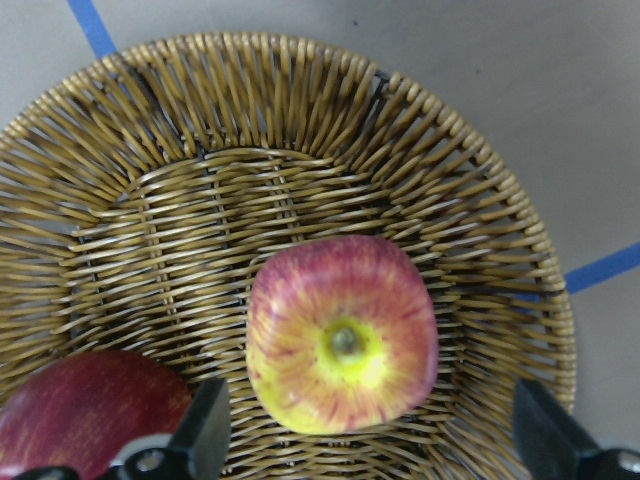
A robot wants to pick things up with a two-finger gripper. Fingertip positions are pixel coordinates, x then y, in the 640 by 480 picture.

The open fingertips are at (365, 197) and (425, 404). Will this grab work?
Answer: Yes

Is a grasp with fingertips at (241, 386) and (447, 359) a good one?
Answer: Yes

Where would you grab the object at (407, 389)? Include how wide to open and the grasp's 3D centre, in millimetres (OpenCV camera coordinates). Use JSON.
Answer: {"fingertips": [[227, 333], [451, 306]], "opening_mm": 90, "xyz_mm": [6, 32, 185]}

